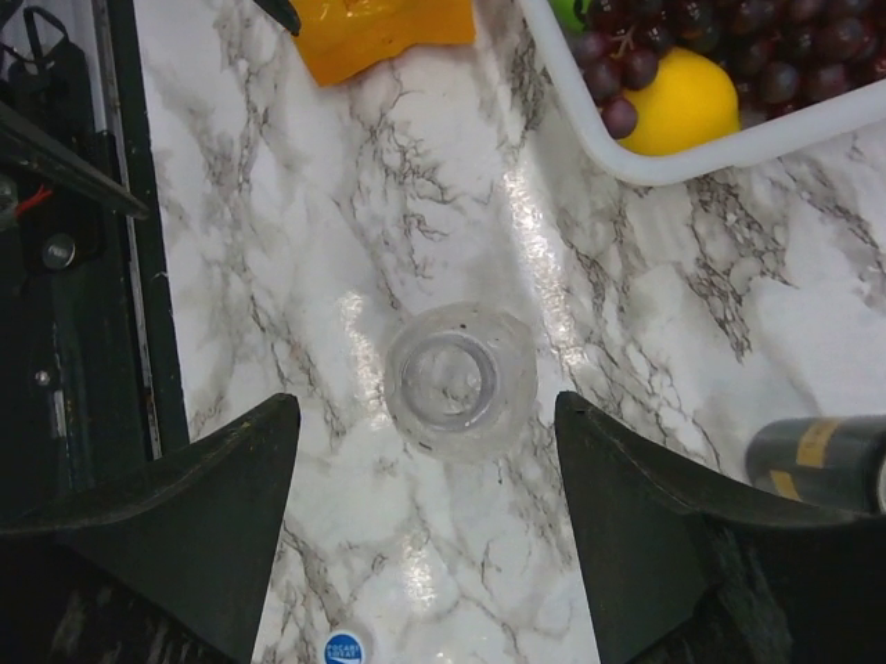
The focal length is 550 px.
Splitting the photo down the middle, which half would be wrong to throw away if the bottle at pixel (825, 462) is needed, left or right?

right

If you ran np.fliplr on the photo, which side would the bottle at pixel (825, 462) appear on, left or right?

left

